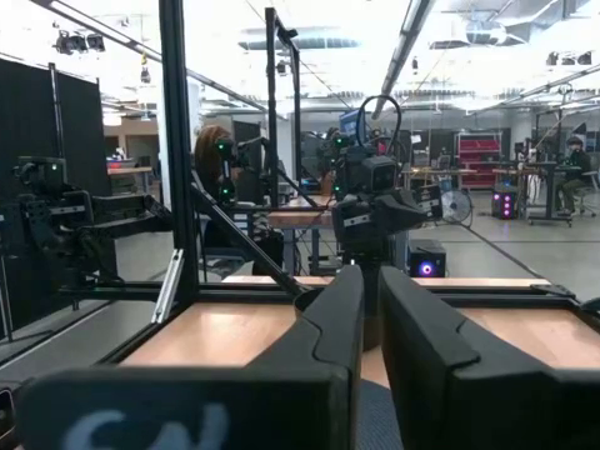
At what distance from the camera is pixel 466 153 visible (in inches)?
214.02

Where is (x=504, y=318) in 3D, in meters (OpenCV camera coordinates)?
(0.379, 0.172, 0.719)

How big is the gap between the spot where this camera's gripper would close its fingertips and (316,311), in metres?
0.035

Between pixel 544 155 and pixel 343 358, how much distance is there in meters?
6.250

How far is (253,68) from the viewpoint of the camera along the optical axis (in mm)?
4853

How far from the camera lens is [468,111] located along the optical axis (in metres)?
5.342

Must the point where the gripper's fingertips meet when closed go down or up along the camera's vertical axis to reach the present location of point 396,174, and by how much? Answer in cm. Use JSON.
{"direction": "up", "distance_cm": 9.8}

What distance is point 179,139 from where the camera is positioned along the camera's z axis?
80.3cm

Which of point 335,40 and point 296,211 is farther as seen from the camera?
point 335,40

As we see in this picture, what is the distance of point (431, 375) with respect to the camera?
0.065 meters

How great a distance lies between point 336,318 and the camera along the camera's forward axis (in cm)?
7.4

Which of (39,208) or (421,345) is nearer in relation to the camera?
(421,345)

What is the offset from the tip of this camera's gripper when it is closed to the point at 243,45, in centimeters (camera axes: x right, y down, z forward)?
(-66.5, -209.1, 458.0)

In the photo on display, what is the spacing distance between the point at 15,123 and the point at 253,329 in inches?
96.72

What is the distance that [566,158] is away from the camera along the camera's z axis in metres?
5.163

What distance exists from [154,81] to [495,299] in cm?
480.5

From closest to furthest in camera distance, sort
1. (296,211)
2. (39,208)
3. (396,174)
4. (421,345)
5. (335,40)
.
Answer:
1. (421,345)
2. (396,174)
3. (39,208)
4. (296,211)
5. (335,40)

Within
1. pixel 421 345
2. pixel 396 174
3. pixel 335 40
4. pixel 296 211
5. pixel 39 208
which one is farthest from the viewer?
pixel 335 40

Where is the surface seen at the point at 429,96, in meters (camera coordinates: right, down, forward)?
(1.736, -1.715, 5.257)

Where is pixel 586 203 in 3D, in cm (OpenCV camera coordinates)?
(397.7, -30.4, 526.8)

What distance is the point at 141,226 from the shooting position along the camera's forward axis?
0.945 meters

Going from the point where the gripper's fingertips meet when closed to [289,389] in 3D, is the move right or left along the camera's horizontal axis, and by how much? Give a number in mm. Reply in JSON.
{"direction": "left", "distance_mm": 20}

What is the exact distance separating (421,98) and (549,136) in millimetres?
1817

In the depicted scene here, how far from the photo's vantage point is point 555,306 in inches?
29.38

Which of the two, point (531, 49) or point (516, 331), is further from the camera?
point (531, 49)

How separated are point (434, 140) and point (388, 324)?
18.990 ft

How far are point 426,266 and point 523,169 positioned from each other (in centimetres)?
317.0
